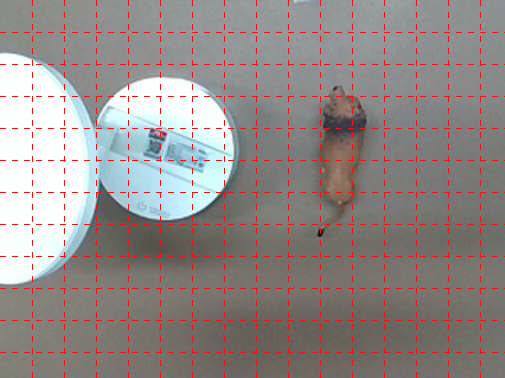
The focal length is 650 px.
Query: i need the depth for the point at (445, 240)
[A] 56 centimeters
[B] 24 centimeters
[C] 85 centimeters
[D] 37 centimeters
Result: [A]
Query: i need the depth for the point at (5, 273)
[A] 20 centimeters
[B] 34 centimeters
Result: [B]
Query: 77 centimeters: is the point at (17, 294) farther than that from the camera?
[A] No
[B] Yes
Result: [A]
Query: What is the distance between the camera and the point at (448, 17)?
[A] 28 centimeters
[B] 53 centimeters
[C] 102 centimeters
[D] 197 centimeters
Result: [B]
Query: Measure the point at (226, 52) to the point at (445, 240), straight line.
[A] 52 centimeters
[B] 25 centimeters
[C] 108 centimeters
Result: [B]
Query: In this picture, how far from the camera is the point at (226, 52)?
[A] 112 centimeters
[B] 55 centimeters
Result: [B]
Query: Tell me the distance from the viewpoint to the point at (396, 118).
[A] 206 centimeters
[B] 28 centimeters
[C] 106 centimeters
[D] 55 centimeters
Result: [D]
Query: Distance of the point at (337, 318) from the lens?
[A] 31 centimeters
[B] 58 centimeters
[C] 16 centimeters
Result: [B]
